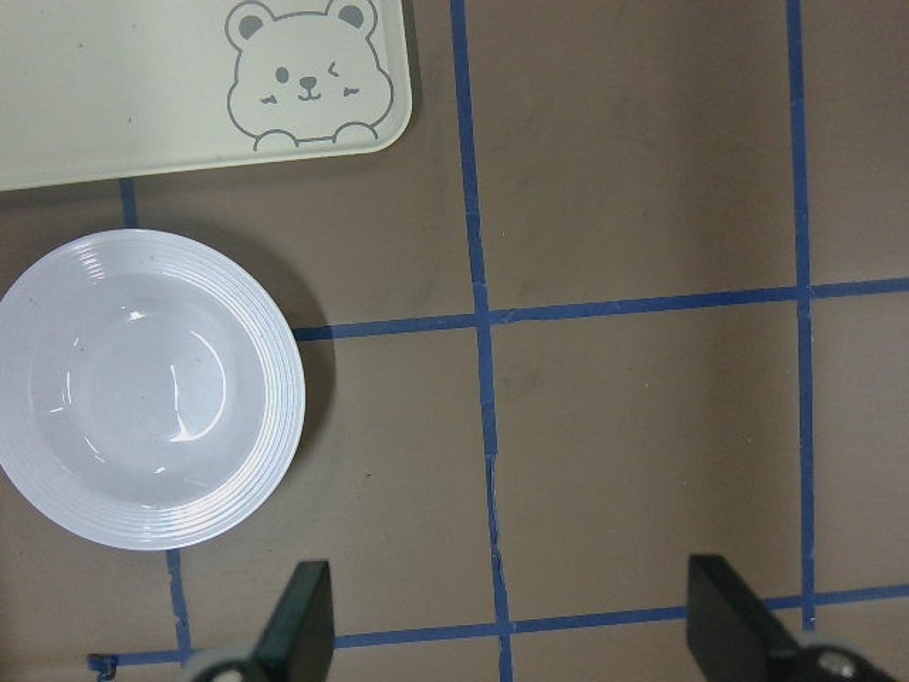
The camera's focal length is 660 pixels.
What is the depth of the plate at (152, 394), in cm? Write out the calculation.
Actual size ≈ 22.5 cm
Edges: (152, 230), (152, 549)
Size in pixels = 549 - 230 = 319 px
Depth = focal length · actual size / size in pixels = 660 · 22.5 / 319 = 46.6 cm
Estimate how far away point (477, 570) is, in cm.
50.4
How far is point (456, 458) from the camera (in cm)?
49.4
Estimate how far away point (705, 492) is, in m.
0.502
